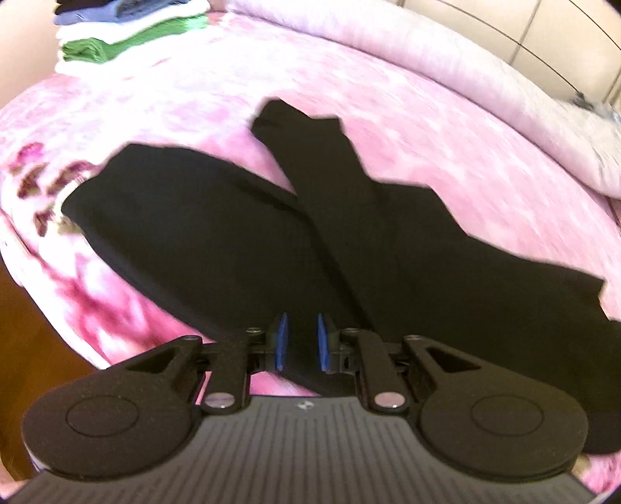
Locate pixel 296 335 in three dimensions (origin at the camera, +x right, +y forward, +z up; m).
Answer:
(-0.007, 0.185, -0.054)

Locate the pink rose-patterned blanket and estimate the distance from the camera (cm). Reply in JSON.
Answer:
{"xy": [446, 154], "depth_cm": 39.0}

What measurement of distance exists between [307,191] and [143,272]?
0.496 ft

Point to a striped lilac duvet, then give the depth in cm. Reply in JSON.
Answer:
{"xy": [484, 84], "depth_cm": 51.6}

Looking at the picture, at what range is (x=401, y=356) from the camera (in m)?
0.088

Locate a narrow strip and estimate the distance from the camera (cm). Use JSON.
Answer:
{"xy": [334, 173], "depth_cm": 27.3}

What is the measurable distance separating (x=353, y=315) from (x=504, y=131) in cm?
63.8

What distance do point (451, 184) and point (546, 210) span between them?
0.263 m

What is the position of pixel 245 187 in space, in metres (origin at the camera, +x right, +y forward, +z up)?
(-0.053, 0.236, 0.056)

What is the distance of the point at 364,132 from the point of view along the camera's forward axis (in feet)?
1.194

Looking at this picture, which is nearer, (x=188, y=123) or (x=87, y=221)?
(x=87, y=221)

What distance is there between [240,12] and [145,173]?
726mm

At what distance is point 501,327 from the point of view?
21.0cm

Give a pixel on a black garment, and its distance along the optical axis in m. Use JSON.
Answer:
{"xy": [271, 240], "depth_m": 0.218}

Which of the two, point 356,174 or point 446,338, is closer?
point 446,338

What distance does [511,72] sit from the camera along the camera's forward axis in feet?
1.960

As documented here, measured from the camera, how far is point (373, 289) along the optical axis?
0.702 feet

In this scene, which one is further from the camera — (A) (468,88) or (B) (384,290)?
(A) (468,88)

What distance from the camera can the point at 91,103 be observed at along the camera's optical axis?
279 millimetres

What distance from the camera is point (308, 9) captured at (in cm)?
53.8

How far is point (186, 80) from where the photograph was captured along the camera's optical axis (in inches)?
13.91
